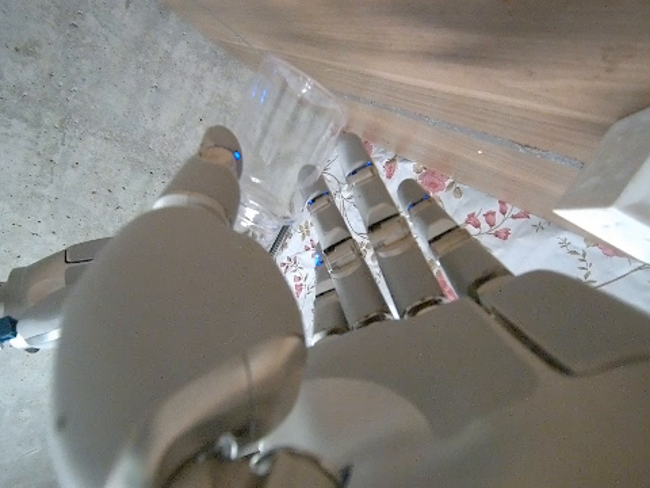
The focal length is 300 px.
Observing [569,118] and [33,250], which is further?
[33,250]

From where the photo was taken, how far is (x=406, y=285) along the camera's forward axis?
10.7cm

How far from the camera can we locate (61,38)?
1.688 ft

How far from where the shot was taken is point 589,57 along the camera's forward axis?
0.142 meters

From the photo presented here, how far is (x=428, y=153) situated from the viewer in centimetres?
49.3

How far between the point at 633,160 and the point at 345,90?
0.341 metres

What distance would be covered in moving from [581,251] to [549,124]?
324mm

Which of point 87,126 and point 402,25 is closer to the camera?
point 402,25

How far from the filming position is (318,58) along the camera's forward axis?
356 mm

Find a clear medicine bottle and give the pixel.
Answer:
(287,125)

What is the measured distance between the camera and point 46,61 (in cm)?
51.6

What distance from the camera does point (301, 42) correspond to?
0.341 meters

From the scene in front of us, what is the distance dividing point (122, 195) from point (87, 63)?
246 mm

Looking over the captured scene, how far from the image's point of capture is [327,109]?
0.141m

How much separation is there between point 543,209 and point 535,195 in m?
0.057

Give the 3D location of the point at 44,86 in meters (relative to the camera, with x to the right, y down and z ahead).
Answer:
(-0.508, -0.262, 0.528)

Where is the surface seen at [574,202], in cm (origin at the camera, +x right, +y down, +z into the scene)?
(12.8, -1.9, 16.2)
